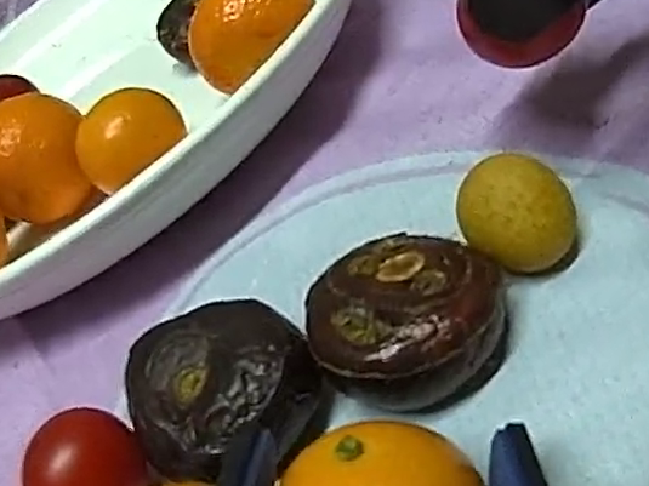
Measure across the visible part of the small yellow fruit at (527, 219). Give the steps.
Actual size ≈ 2.9 cm
Edge pixels: (464, 177), (575, 251)
Size in the image = √((575 - 464)² + (251 - 177)²) = 133 px
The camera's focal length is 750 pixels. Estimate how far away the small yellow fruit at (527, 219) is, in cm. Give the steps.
Depth = focal length · actual size / size in the image = 750 · 2.9 / 133 = 16.4 cm
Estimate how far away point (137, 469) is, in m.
0.153
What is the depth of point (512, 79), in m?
0.211
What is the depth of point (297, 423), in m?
0.148
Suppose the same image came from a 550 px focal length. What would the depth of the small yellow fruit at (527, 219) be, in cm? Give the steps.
Depth = focal length · actual size / size in the image = 550 · 2.9 / 133 = 12.0 cm
